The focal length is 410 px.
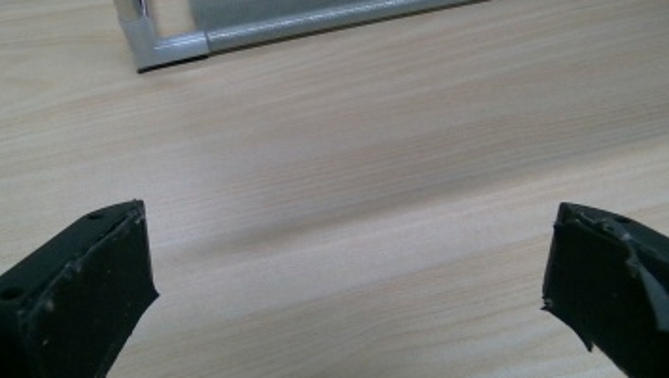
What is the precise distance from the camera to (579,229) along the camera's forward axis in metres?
0.08

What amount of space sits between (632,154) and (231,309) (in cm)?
18.7

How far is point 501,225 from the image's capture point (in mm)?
171

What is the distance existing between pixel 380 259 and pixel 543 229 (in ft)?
0.23

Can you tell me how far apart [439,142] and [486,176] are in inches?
0.99

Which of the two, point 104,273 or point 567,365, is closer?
point 104,273

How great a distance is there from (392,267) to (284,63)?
0.12m

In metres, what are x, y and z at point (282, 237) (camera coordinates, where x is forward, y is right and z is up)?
(0.162, -0.021, -0.019)

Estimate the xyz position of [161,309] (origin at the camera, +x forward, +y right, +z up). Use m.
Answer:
(0.145, -0.063, -0.044)

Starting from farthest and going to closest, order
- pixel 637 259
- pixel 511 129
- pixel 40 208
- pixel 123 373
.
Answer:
pixel 511 129 → pixel 40 208 → pixel 123 373 → pixel 637 259

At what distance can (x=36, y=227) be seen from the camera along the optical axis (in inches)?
6.18

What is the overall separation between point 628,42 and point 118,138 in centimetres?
26.4

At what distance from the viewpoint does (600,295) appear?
0.258 ft

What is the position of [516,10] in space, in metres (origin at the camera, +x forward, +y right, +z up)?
(0.235, 0.101, 0.099)

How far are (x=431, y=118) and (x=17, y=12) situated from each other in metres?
0.23

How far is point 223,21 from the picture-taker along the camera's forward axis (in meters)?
0.21

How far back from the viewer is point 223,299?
0.489ft

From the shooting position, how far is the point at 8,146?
0.571 feet

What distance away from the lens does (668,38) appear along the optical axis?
0.757ft

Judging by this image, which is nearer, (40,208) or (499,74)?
(40,208)

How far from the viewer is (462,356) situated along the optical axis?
0.477 ft

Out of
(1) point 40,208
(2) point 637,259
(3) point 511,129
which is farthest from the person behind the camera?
(3) point 511,129
